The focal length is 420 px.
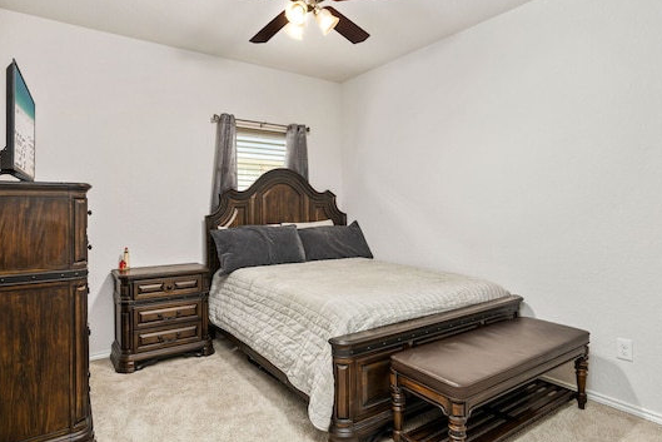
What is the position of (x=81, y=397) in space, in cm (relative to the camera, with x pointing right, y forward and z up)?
(-126, 218, -89)

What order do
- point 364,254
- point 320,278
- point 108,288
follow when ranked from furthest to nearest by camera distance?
point 364,254 > point 108,288 > point 320,278

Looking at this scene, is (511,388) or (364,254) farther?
(364,254)

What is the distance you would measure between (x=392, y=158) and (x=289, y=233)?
129cm

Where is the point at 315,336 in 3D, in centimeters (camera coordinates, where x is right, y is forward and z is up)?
(-8, 235, -64)

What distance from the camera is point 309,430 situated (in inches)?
93.7

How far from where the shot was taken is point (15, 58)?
321cm

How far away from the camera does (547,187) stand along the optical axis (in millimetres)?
2929

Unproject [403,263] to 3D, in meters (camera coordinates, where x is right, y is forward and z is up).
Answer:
(0.71, 4.11, -0.41)

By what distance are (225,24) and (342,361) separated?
276 centimetres

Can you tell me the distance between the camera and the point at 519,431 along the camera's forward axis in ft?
7.64

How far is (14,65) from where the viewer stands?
2.06m

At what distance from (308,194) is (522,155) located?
227 cm

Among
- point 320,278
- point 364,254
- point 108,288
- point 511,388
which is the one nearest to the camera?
point 511,388

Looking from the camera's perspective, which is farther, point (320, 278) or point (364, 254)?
point (364, 254)

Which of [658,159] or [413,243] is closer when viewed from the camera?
[658,159]

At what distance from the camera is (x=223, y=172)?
4.11 metres

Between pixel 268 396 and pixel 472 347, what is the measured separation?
4.46 ft

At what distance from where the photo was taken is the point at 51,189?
2092 mm

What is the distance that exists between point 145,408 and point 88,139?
2.20 meters

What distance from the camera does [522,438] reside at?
7.47 ft

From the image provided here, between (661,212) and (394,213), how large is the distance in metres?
2.23

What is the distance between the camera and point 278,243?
3.83 metres
